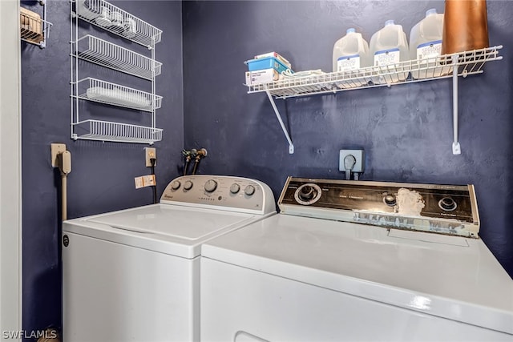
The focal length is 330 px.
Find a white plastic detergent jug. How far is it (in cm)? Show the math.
Position in the image: (426, 45)
Edges: (423, 78), (430, 9)
Size in pixels = √((430 − 423)² + (78 − 9)²) = 69 px
Physical size ≈ 22.6 cm
Depth = focal length × physical size ÷ size in pixels = 330 × 22.6 ÷ 69 = 108.1 cm
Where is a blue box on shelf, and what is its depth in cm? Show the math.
Position in the image: (266, 64)
Edges: (244, 62), (286, 66)
Size in pixels = √((286 − 244)² + (66 − 62)²) = 42 px
Physical size ≈ 16.0 cm
Depth = focal length × physical size ÷ size in pixels = 330 × 16.0 ÷ 42 = 125.7 cm
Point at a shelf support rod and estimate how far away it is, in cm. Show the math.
Position in the image: (454, 106)
Edges: (454, 54), (455, 154)
Size in pixels = √((455 − 454)² + (154 − 54)²) = 100 px
Physical size ≈ 33.8 cm
Depth = focal length × physical size ÷ size in pixels = 330 × 33.8 ÷ 100 = 111.5 cm
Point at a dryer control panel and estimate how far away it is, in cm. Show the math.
Position in the image: (385, 204)
Edges: (281, 195), (477, 212)
Size in pixels = √((477 − 281)² + (212 − 195)²) = 197 px
Physical size ≈ 66.0 cm
Depth = focal length × physical size ÷ size in pixels = 330 × 66.0 ÷ 197 = 110.6 cm
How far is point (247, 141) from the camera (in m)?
1.567
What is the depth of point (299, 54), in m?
1.428
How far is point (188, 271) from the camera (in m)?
0.865
